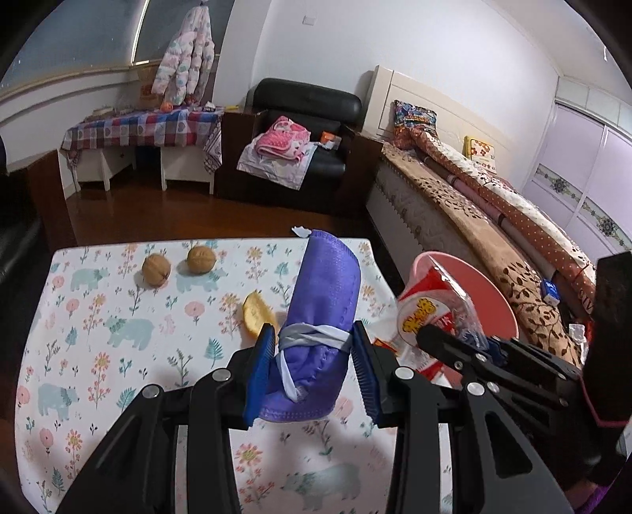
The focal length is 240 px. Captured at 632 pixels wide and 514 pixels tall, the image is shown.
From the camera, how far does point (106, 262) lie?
9.50 inches

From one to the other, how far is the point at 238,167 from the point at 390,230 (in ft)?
2.876

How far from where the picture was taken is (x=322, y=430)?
183 millimetres

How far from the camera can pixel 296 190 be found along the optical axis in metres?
1.359

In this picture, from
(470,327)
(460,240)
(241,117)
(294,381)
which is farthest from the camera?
(241,117)

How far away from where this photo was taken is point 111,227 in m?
1.001

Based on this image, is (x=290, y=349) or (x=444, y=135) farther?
(x=444, y=135)

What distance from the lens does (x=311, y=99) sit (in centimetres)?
145.2

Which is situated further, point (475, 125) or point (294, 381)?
point (475, 125)

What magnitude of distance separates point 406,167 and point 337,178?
404mm

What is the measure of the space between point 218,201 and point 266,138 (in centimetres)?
48.1

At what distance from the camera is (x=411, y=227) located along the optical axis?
3.218ft

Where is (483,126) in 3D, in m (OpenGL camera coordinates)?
(1.615, 1.350, -1.602)

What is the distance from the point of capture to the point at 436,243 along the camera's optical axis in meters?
0.811

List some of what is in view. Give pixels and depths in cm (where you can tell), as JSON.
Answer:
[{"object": "bed", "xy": [494, 205], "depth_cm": 77.7}, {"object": "floral tablecloth", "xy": [99, 336]}, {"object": "purple face mask", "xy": [322, 316], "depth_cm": 11.1}, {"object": "orange peel", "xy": [257, 314], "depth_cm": 25.2}]

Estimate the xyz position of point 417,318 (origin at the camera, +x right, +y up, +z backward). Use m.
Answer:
(0.068, -0.033, -0.149)

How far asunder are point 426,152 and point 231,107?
1.289 m

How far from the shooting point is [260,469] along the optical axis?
14.3cm
